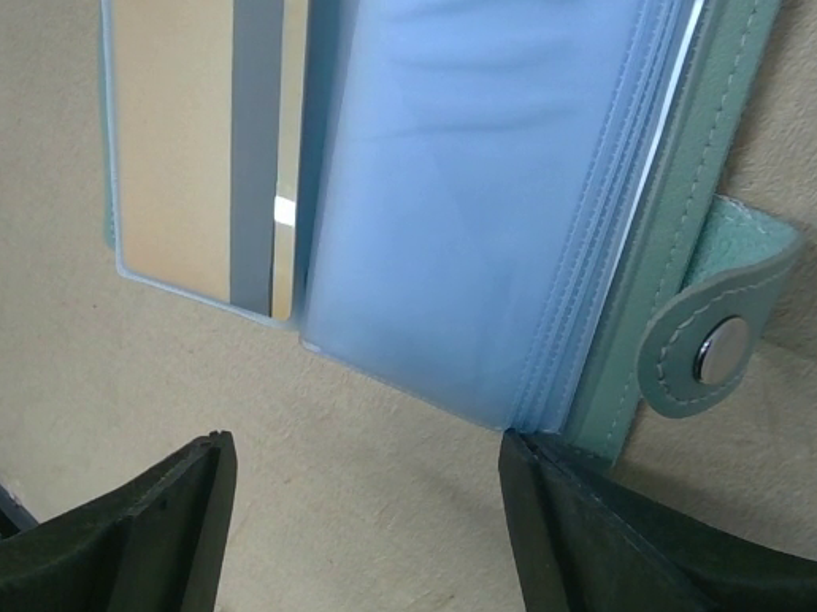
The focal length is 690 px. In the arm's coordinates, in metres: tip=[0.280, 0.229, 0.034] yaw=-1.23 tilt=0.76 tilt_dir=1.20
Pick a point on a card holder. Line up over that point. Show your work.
Card holder: at (535, 40)
Going straight down, the gripper lands at: (432, 416)
Error right in the image ≈ 0.026 m
Error up in the image ≈ 0.084 m
Image right, in the arm's axes = (cos(yaw), sin(yaw)) = (cos(-1.23), sin(-1.23)) = (0.334, -0.942)
Image up, in the arm's axes = (-sin(yaw), cos(yaw)) = (0.942, 0.334)
Move = error right · image right + error up · image up = 0.026 · (0.334, -0.942) + 0.084 · (0.942, 0.334) = (0.088, 0.004) m
Goal = tip + move = (0.280, 0.229) + (0.088, 0.004) = (0.368, 0.233) m
Length of the move = √(0.088² + 0.004²) = 0.088 m
Lined up before moving (within 0.02 m)? 0.088 ≥ 0.02, so no
